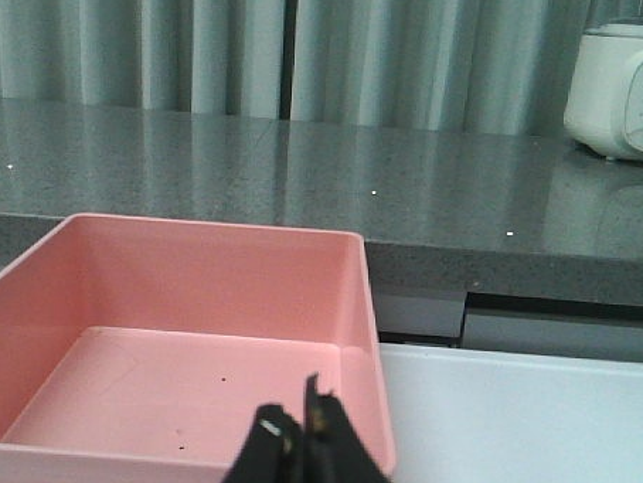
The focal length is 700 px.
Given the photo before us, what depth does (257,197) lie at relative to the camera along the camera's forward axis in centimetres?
69.1

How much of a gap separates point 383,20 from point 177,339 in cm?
73.2

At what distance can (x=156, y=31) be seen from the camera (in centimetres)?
114.5

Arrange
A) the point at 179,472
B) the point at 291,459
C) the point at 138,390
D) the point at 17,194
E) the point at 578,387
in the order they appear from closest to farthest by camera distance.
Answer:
1. the point at 291,459
2. the point at 179,472
3. the point at 138,390
4. the point at 578,387
5. the point at 17,194

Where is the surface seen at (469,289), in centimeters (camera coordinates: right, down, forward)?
(12.5, 4.1, 59.8)

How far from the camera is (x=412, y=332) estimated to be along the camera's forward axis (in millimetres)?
623

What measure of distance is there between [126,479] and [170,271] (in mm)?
307

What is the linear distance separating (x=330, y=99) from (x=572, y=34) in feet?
1.31

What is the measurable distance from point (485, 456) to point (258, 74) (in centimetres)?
84.1

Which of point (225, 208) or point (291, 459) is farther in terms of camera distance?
point (225, 208)

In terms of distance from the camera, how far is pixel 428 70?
118.0 cm

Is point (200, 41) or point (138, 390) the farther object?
point (200, 41)

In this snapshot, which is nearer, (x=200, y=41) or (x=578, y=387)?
(x=578, y=387)

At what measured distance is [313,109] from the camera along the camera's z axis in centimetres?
118.7

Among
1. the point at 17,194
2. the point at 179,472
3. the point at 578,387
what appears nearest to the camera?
the point at 179,472

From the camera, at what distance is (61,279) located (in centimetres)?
52.9

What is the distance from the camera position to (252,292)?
581 mm

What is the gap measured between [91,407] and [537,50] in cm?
92.8

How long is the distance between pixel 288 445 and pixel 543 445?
1.443 ft

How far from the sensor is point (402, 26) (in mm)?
1155

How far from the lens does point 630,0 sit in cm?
101.3

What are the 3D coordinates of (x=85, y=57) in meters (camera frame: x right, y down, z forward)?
(-0.389, -0.303, 1.148)

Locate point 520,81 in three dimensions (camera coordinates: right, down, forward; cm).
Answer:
(32.0, -25.8, 115.9)
